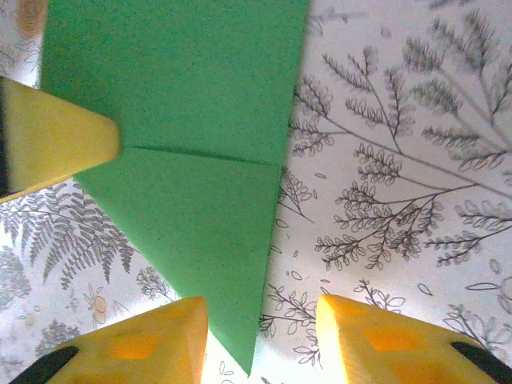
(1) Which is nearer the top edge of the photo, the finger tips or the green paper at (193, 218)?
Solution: the green paper at (193, 218)
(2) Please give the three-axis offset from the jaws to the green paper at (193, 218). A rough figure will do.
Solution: left by 3 centimetres, up by 0 centimetres, forward by 6 centimetres
